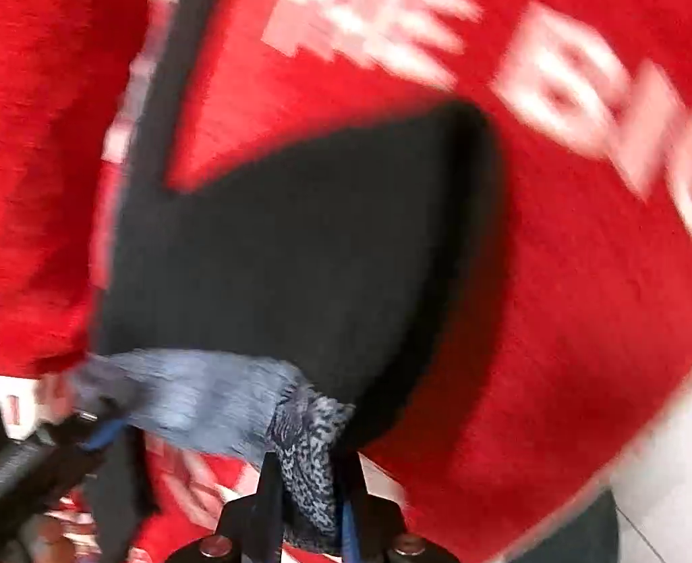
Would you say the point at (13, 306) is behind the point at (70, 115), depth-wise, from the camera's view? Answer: Yes.
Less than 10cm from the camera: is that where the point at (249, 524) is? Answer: Yes.
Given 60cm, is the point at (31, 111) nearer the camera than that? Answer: Yes.
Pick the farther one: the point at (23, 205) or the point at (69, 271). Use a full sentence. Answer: Of the point at (23, 205) and the point at (69, 271), the one farther from the camera is the point at (69, 271).
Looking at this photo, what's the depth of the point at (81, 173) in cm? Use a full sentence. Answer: The point at (81, 173) sits 43cm from the camera.
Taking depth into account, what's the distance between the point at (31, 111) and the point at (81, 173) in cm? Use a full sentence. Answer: The distance separating the point at (31, 111) and the point at (81, 173) is roughly 11cm.
